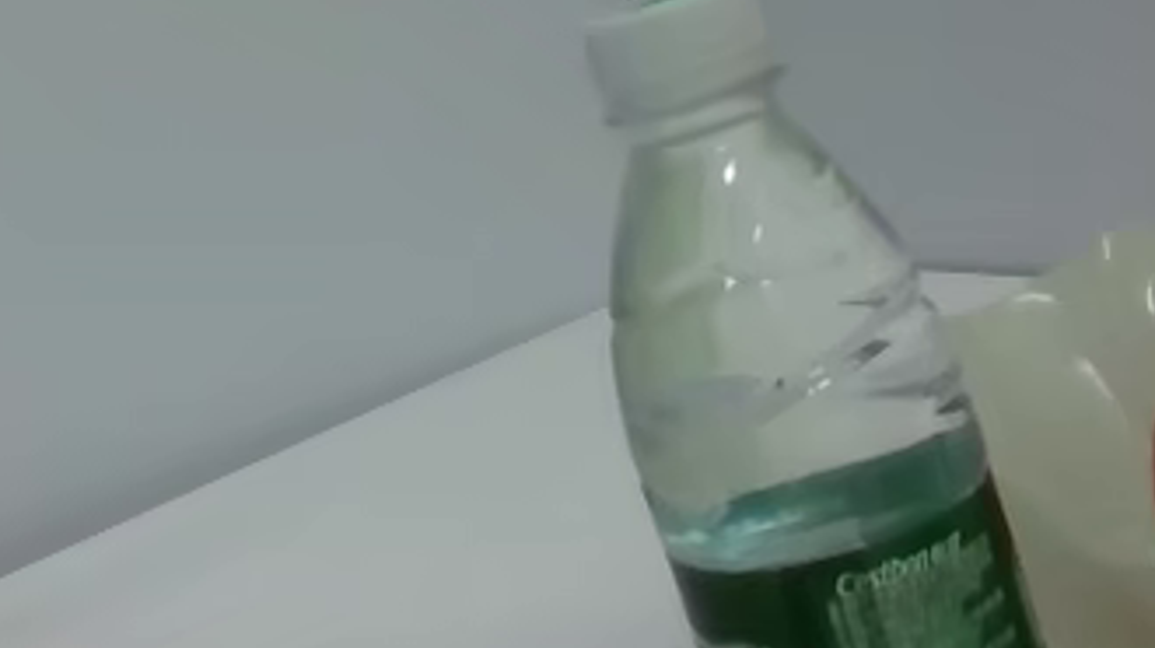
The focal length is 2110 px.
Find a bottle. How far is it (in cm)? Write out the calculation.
Pixel: (799, 422)
Edge pixels: (660, 531), (977, 431)
Span in pixels = √((977 − 660)² + (531 − 431)²) = 332 px
Physical span ≈ 5.7 cm
Depth = focal length × physical span ÷ span in pixels = 2110 × 5.7 ÷ 332 = 36.2 cm
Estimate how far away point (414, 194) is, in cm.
91.2
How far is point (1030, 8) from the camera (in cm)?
73.2
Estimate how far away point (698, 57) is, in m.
0.360
